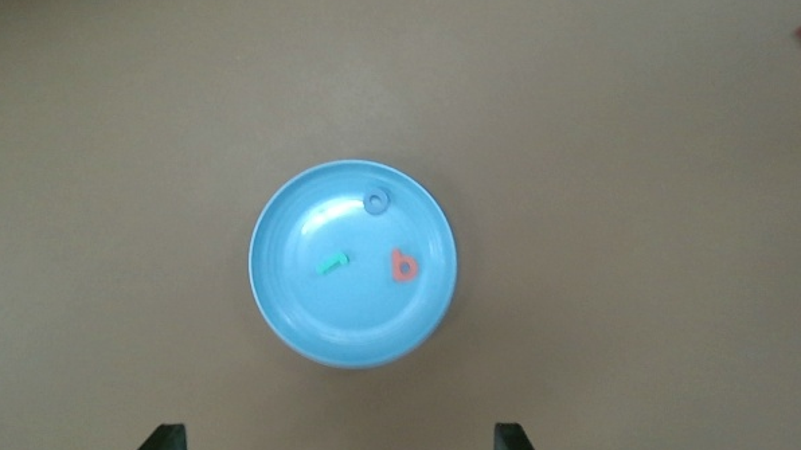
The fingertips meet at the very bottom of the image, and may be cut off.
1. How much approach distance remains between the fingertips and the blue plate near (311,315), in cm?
35.1 centimetres or so.
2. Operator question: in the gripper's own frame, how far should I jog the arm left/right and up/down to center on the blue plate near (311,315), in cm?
The gripper should go 5.4 centimetres left and 4.5 centimetres down.
